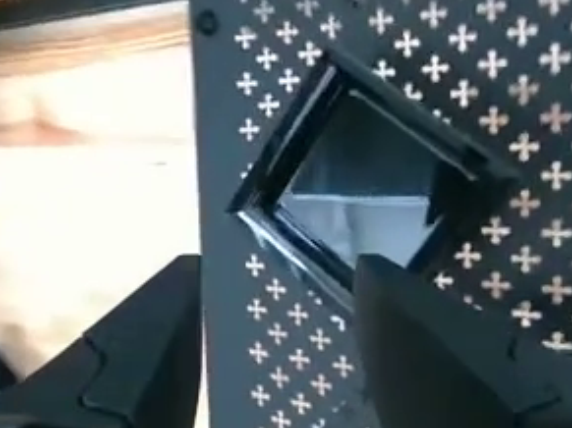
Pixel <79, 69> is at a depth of 45.5 centimeters.
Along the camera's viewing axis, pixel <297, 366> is 22.6 centimeters out.
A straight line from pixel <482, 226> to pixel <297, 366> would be 8.0 centimeters long.
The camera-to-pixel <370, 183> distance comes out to 19.4 centimeters.
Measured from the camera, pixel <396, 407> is 9.1 centimeters away.
